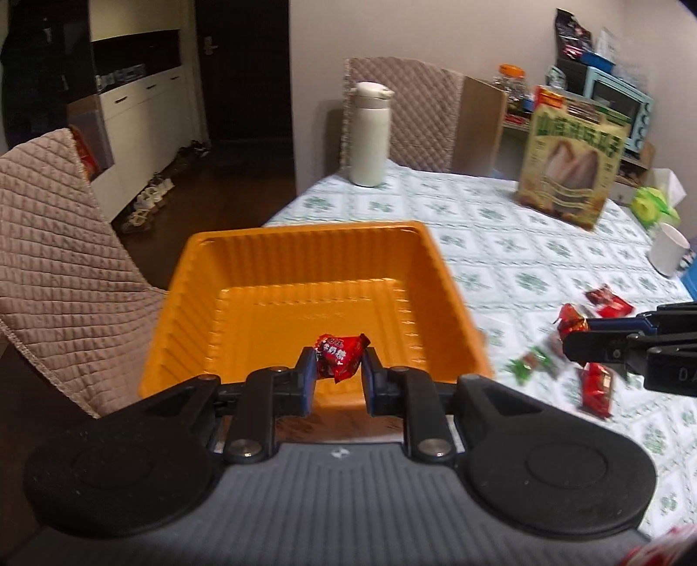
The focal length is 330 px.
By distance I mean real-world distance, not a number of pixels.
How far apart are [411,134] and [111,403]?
4.125ft

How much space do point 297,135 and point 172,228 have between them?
3.295 feet

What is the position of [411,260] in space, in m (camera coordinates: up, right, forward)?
(0.018, 0.081, 0.369)

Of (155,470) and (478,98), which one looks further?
(478,98)

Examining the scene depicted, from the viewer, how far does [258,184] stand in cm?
219.1

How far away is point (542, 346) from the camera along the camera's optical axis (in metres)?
0.30

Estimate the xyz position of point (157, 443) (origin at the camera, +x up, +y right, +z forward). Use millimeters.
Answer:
(-36, -40, 55)

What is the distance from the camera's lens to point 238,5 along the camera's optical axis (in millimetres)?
1982

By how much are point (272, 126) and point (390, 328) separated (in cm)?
285.3

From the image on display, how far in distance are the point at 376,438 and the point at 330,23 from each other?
1377 millimetres

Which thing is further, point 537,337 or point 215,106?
point 215,106

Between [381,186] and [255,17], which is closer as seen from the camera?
[381,186]

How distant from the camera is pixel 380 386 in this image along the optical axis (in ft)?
0.34

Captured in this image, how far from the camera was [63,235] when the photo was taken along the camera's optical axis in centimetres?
52.1

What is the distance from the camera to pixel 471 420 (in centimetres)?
7.4

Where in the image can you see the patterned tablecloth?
(500,243)

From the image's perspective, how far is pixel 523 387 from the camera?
0.28 metres

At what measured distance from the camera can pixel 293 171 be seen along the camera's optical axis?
232.7 centimetres
